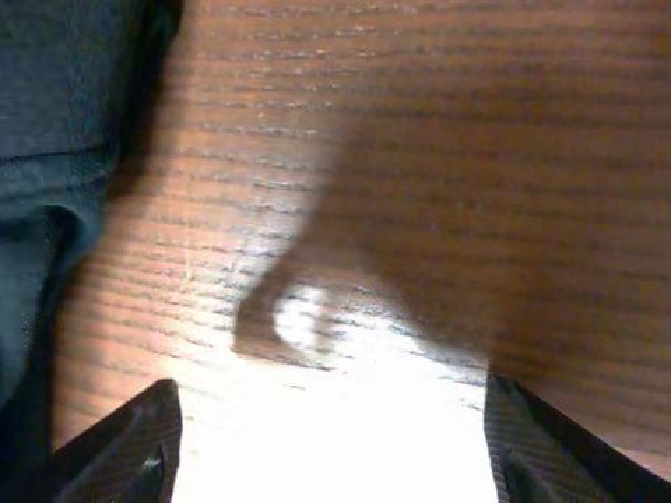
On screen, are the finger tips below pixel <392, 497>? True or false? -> false
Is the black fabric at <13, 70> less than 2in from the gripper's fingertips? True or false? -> false
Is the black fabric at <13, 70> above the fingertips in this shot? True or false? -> true
